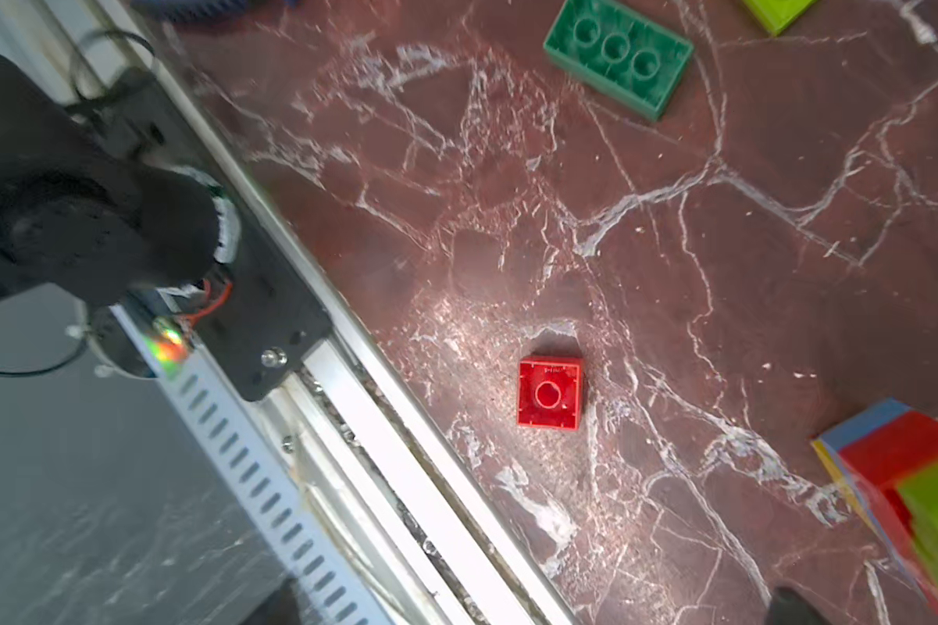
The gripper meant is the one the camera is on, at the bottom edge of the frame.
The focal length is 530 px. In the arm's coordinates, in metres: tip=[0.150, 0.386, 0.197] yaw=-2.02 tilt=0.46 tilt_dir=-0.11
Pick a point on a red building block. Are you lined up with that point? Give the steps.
Red building block: pixel (550, 405)
Spot straight below the gripper: (590, 403)
Gap right in the picture ≈ -0.020 m
Gap up in the picture ≈ 0.003 m
Picture right, in the arm's axes = (cos(yaw), sin(yaw)) = (cos(-2.02), sin(-2.02)) = (-0.434, -0.901)
Picture up, in the arm's axes = (-sin(yaw), cos(yaw)) = (0.901, -0.434)
Move = gap right × picture right + gap up × picture up = -0.020 × (-0.434, -0.901) + 0.003 × (0.901, -0.434) = (0.011, 0.017) m
New position = tip + move = (0.150, 0.386) + (0.011, 0.017) = (0.161, 0.403) m
Length of the move = √(0.011² + 0.017²) = 0.02025 m
Lined up (within 0.02 m)? 0.02025 ≥ 0.02, so no
